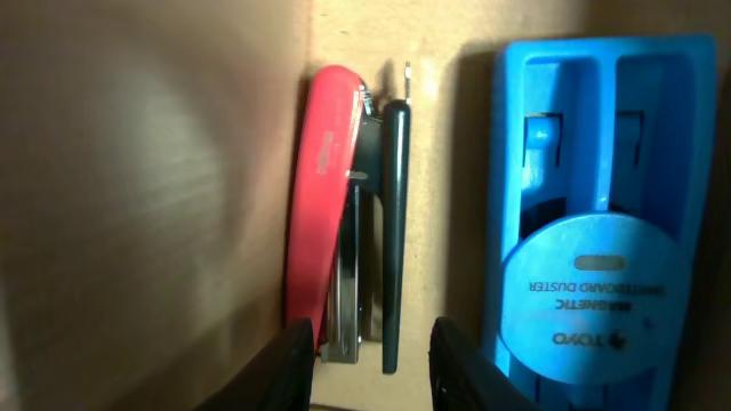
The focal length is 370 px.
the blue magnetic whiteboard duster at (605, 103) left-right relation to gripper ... right
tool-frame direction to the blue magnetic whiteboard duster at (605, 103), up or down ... up
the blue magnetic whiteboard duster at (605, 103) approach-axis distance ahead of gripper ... 2.7 cm
